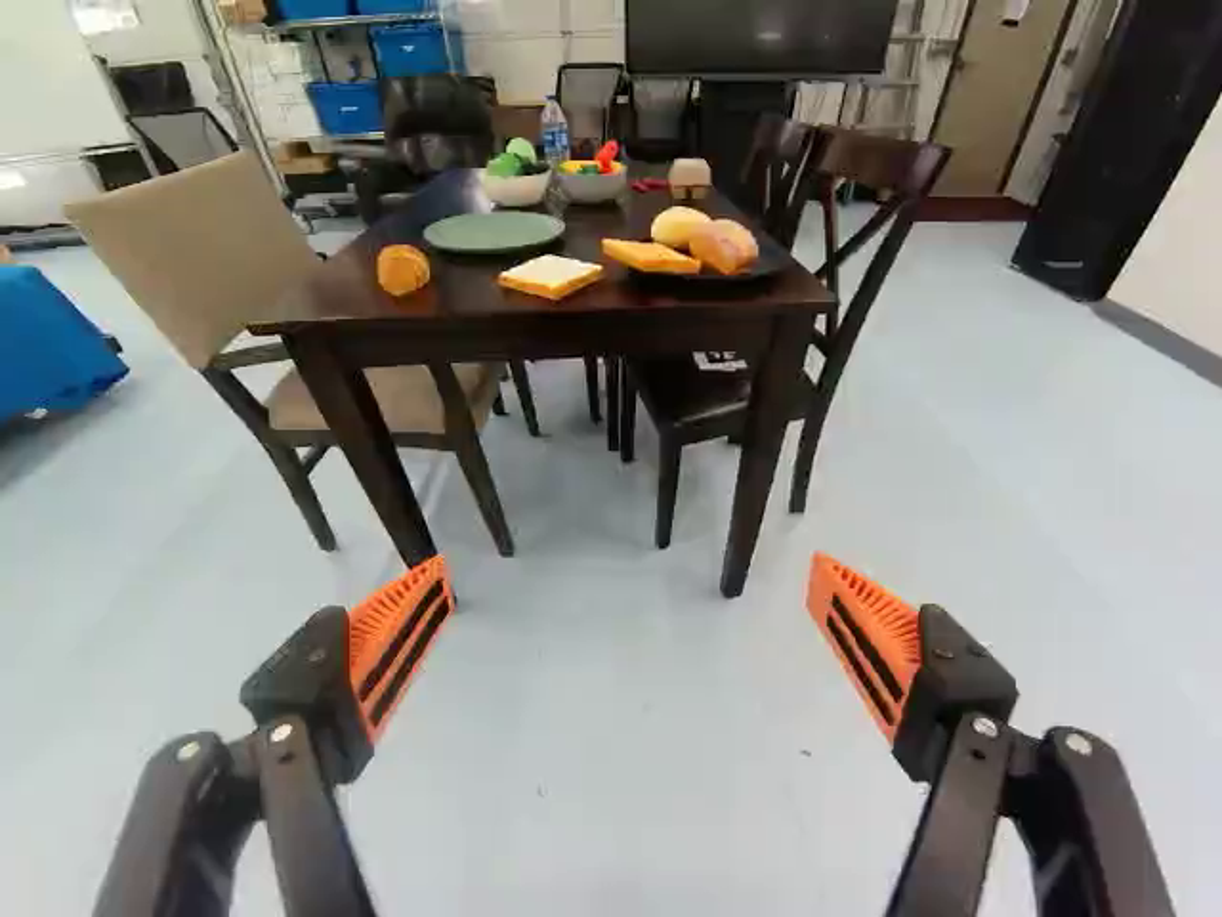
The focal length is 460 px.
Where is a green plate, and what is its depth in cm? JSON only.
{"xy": [503, 230], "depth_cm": 84.2}
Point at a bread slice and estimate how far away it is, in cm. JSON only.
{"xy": [642, 256], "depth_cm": 65.7}
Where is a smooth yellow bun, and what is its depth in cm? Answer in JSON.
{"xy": [722, 243], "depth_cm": 67.4}
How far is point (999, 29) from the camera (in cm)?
332.7
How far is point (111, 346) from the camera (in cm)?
180.4
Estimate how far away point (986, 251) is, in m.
3.245
